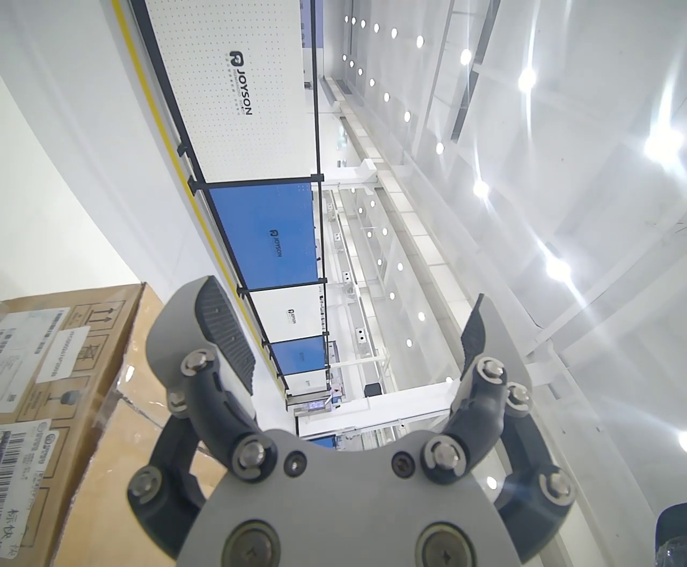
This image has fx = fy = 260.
<question>What's the depth of point (400, 418) in this frame (metres)? Format: JSON</question>
<answer>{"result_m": 5.73}</answer>
<question>What's the distance to point (459, 50) from the camera position (metres)? Format: JSON</question>
<answer>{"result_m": 4.82}</answer>
<question>How distant is the box located at (70, 376) from point (400, 418) (metres)? Format: JSON</question>
<answer>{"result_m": 6.44}</answer>
<question>Taking depth into account, what's the distance between point (526, 130) and point (462, 246) (metres)? Format: JSON</question>
<answer>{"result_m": 2.43}</answer>
<question>Which lies at a shorter distance from the camera: the box located at (70, 376) or point (543, 218)? Format: JSON</question>
<answer>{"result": "box located at (70, 376)"}</answer>
<question>So is point (526, 130) further from the camera than 6.4 m, would you say? Format: JSON</question>
<answer>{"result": false}</answer>
